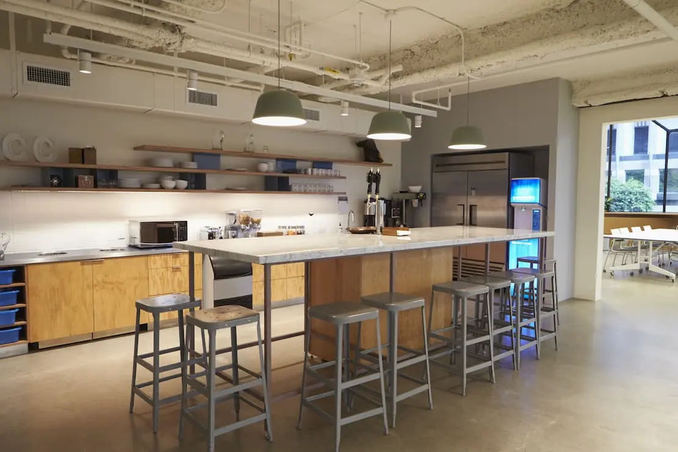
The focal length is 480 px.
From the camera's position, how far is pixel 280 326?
5375mm

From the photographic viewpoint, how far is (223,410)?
329cm

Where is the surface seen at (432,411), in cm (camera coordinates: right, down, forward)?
(64, 128, 329)

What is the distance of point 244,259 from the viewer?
2781 mm

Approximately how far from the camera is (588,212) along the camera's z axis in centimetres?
679

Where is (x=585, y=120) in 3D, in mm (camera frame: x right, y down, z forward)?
(3491, -1492, 6750)

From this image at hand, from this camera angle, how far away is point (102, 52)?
3.80m

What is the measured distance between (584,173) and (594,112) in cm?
84

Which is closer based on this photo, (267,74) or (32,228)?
(32,228)

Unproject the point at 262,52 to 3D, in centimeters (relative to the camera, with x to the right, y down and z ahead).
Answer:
(-81, -184, 506)

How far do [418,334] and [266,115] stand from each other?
2386 millimetres

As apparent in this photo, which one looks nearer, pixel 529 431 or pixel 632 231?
pixel 529 431

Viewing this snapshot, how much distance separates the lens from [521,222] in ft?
22.1

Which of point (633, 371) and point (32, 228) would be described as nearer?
point (633, 371)

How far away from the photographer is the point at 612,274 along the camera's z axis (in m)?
9.05

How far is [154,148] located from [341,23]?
251 centimetres

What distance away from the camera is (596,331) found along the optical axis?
206 inches

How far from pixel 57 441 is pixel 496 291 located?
5859 millimetres

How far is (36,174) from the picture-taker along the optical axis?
16.5 feet

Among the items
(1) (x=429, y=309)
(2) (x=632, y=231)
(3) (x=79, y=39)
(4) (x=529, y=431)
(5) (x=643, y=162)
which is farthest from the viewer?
(5) (x=643, y=162)

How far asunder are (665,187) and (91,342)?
41.1 ft

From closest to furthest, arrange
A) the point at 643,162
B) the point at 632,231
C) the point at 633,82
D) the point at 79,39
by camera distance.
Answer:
the point at 79,39 < the point at 633,82 < the point at 632,231 < the point at 643,162

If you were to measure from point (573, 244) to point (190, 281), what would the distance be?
560cm
